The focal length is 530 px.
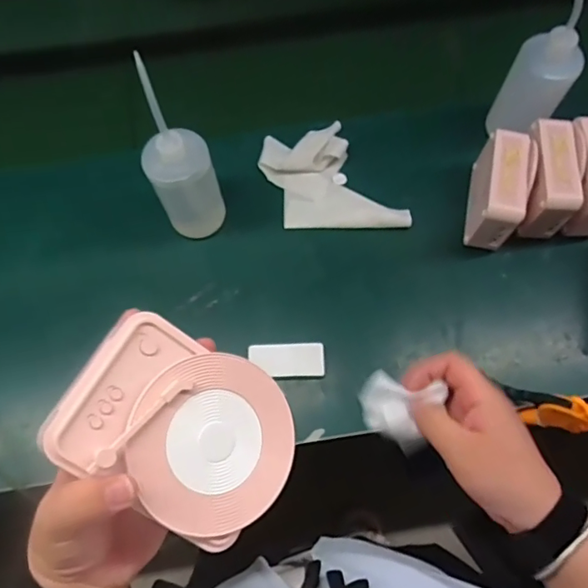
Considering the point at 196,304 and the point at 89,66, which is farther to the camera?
the point at 89,66

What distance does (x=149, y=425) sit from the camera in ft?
0.969

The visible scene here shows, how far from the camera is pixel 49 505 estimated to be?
0.282m

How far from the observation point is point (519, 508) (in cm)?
35.9

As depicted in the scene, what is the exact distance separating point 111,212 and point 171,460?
500 millimetres

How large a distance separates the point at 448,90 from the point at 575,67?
0.284 m

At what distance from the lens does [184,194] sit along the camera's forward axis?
2.076 ft

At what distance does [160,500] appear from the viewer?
293 millimetres

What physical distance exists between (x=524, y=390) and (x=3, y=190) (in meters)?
0.710

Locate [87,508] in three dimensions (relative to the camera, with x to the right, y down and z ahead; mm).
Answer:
(-106, 110, 272)

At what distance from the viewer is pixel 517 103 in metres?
0.667

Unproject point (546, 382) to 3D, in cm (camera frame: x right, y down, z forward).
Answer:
(29.7, 10.4, 62.2)

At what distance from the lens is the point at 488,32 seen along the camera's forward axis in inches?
32.26

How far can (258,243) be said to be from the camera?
70.6 cm

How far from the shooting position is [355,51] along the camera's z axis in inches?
36.45

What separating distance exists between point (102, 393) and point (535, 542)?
0.967 feet

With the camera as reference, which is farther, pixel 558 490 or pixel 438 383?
pixel 438 383

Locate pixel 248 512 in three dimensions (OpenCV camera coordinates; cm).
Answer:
(-2.7, 13.0, 31.4)

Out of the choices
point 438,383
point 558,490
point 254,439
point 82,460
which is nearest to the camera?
point 82,460

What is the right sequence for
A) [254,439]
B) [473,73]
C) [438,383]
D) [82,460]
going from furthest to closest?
1. [473,73]
2. [438,383]
3. [254,439]
4. [82,460]

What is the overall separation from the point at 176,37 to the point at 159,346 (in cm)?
85.4

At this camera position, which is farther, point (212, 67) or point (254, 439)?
point (212, 67)

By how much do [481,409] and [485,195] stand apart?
1.092 feet
